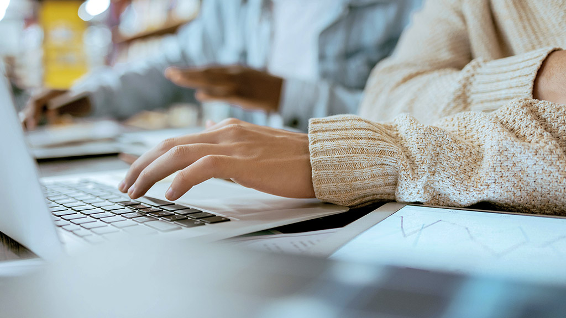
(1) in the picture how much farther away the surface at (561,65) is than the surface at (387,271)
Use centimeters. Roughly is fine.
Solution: 21
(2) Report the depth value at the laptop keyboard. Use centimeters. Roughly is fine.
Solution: 46
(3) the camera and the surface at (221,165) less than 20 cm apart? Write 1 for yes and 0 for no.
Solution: 0
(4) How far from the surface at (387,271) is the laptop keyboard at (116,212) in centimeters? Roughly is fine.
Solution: 24
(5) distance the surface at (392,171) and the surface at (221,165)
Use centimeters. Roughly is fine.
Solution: 15
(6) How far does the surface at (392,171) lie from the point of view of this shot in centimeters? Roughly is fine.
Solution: 49
